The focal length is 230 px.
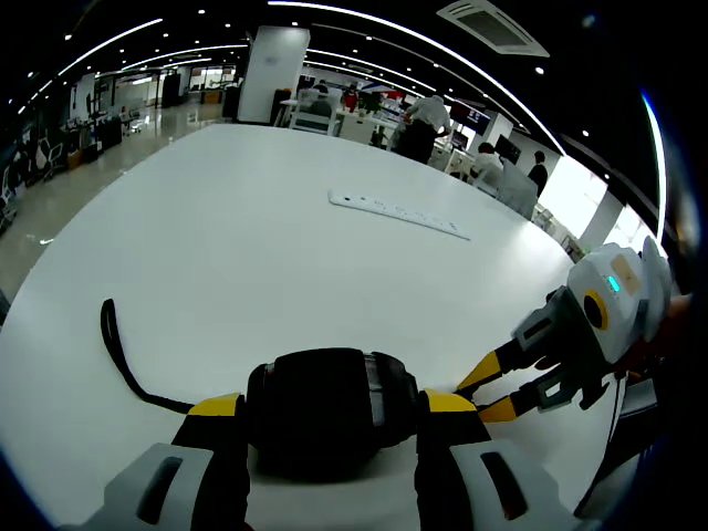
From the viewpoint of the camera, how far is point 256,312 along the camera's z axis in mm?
190

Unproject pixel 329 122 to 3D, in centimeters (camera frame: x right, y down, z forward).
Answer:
(-12.0, -183.7, 229.0)

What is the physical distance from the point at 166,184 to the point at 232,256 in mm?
233

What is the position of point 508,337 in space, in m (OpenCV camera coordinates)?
(0.231, 0.079, 0.254)

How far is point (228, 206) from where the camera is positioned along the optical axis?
28.6cm

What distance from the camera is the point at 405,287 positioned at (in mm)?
264

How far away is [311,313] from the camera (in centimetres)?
20.5

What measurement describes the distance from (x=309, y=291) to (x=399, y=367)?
0.140m

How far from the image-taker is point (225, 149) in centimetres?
44.1

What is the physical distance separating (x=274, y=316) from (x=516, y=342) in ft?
0.684

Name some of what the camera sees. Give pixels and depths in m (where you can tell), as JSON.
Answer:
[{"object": "black tape measure", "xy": [320, 398], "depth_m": 0.076}, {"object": "thin black strap", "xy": [111, 343]}]

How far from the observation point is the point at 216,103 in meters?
3.906

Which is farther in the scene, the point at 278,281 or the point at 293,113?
the point at 293,113

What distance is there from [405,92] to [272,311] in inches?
256.03

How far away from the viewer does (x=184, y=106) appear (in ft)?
11.150

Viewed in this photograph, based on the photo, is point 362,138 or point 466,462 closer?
point 466,462

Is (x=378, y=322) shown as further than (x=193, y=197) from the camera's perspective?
No

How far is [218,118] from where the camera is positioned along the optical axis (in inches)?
142.04
